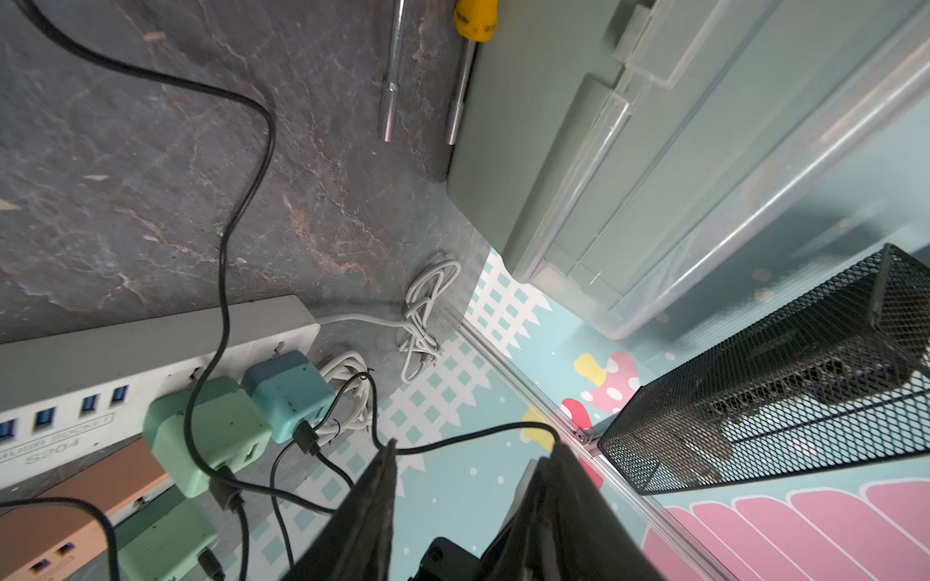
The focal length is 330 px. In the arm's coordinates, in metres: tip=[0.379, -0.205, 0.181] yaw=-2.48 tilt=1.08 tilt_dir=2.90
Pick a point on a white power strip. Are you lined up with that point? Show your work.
White power strip: pixel (127, 364)
Where the gripper would land if lowered straight down: (160, 150)
Offset right in the picture ≈ -0.078 m
Offset up in the picture ≈ -0.047 m
Picture right, in the arm's axes = (cos(yaw), sin(yaw)) = (cos(-2.48), sin(-2.48)) = (-0.789, -0.614)
Picture up, in the arm's axes = (-sin(yaw), cos(yaw)) = (0.614, -0.789)
Move = offset right · picture right + offset up · picture up = -0.078 · (-0.789, -0.614) + (-0.047) · (0.614, -0.789) = (0.033, 0.085) m
New position = tip + move = (0.379, -0.205) + (0.033, 0.085) = (0.412, -0.120) m
Distance to move = √(0.033² + 0.085²) = 0.091 m
Lined up (within 0.02 m)? 0.091 ≥ 0.02, so no
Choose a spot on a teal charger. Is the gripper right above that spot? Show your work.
Teal charger: pixel (288, 390)
Where the gripper would land if lowered straight down: (160, 150)
Offset right in the picture ≈ -0.060 m (as if seen from straight overhead; perspective puts the point's pixel right of the landing spot)
Offset up in the picture ≈ -0.117 m
Picture right, in the arm's axes = (cos(yaw), sin(yaw)) = (cos(-2.48), sin(-2.48)) = (-0.789, -0.614)
Picture up, in the arm's axes = (-sin(yaw), cos(yaw)) = (0.614, -0.789)
Move = offset right · picture right + offset up · picture up = -0.060 · (-0.789, -0.614) + (-0.117) · (0.614, -0.789) = (-0.024, 0.129) m
New position = tip + move = (0.379, -0.205) + (-0.024, 0.129) = (0.355, -0.076) m
Distance to move = √((-0.024)² + 0.129²) = 0.131 m
Lined up (within 0.02 m)? 0.131 ≥ 0.02, so no
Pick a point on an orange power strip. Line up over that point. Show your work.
Orange power strip: pixel (127, 485)
Where the gripper would land if lowered straight down: (160, 150)
Offset right in the picture ≈ -0.164 m
Offset up in the picture ≈ -0.127 m
Picture right, in the arm's axes = (cos(yaw), sin(yaw)) = (cos(-2.48), sin(-2.48)) = (-0.789, -0.614)
Picture up, in the arm's axes = (-sin(yaw), cos(yaw)) = (0.614, -0.789)
Move = offset right · picture right + offset up · picture up = -0.164 · (-0.789, -0.614) + (-0.127) · (0.614, -0.789) = (0.051, 0.201) m
New position = tip + move = (0.379, -0.205) + (0.051, 0.201) = (0.430, -0.004) m
Distance to move = √(0.051² + 0.201²) = 0.207 m
Lined up to begin with (within 0.02 m)? 0.207 ≥ 0.02, so no
